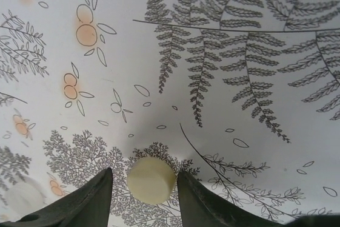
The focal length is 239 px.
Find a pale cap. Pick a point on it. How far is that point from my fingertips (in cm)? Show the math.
Where the fingertips would meet: at (144, 174), depth ≈ 14.9 cm
Pale cap: at (151, 180), depth ≈ 14.6 cm
Forward = object depth - fingertip depth = 14.6 - 14.9 = -0.3 cm
Right of the fingertips ≈ 0.5 cm
Down from the fingertips ≈ 0.3 cm
Straight-line distance = √(forward² + right² + down²) = √((-0.3)² + 0.5² + 0.3²) = 0.7 cm
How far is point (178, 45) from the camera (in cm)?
11.3
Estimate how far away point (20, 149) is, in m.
0.194
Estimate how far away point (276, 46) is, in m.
0.099
